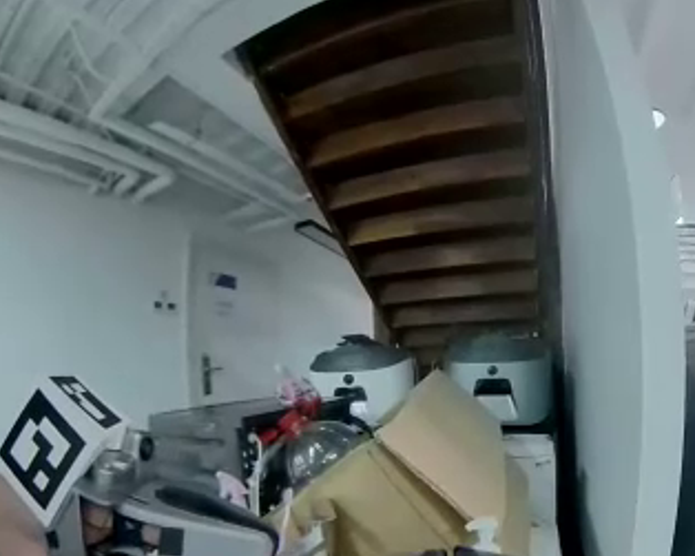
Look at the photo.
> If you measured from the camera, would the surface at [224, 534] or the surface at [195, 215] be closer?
The surface at [224, 534]
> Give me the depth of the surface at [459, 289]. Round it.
2.3 meters
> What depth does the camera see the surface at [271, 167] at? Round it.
2.8 meters
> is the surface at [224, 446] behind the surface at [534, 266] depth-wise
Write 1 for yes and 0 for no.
0
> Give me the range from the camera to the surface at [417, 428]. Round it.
0.5 meters
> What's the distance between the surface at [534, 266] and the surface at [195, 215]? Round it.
2.6 meters
